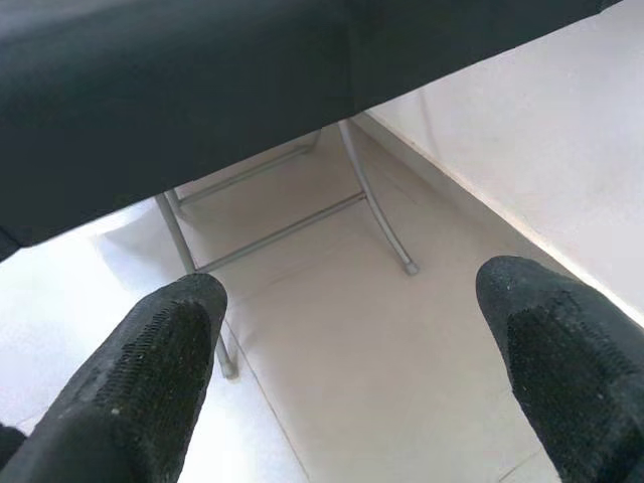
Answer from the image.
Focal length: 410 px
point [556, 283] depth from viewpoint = 8 centimeters.
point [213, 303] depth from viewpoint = 9 centimeters.
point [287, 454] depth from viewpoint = 77 centimeters.
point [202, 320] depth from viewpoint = 8 centimeters.
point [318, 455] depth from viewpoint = 76 centimeters.
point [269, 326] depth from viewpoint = 93 centimeters.
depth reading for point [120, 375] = 6 centimeters.
